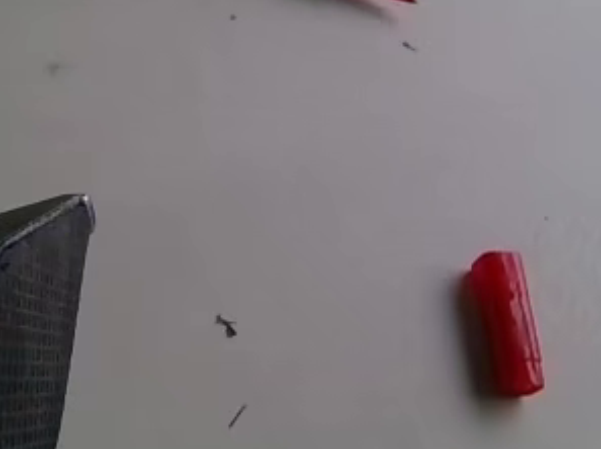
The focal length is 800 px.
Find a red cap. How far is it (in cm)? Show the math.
Position in the image: (502, 324)
Edges: (490, 251), (520, 397)
Span in the image = sqrt((520 - 490)^2 + (397 - 251)^2) = 149 px
True span ≈ 3.4 cm
Distance from the camera = focal length * true span / span in the image = 800 * 3.4 / 149 = 18.3 cm
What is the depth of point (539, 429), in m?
0.166
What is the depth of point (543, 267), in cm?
18.8
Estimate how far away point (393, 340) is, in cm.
17.3
